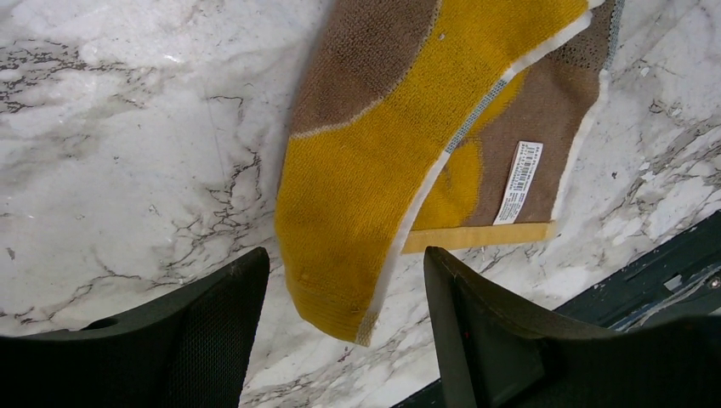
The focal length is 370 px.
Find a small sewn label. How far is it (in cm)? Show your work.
Location: (529, 149)
Endpoints: (506, 224), (531, 142)
Size in pixels = √((531 − 506)² + (224 − 142)²) = 86 px
True size ≈ 5.3 cm
Depth = focal length × true size ÷ size in pixels = 370 × 5.3 ÷ 86 = 22.8 cm
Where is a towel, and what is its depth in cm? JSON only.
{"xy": [417, 61], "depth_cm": 17.3}
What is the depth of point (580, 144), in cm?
22.4
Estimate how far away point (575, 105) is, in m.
0.209
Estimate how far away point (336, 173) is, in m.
0.180
